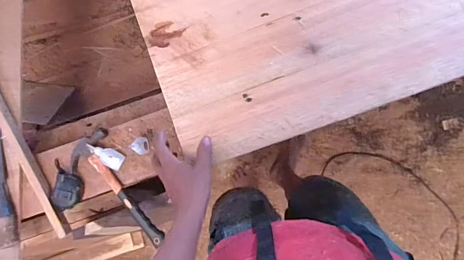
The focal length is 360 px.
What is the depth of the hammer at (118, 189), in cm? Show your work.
Edge pixels: (83, 139), (157, 247)
Physical span parallel to the image plane ≈ 27.8 cm
Apparent span = √((157 − 83)² + (247 − 139)²) = 131 px
Depth = focal length × physical span ÷ apparent span = 360 × 27.8 ÷ 131 = 76.4 cm
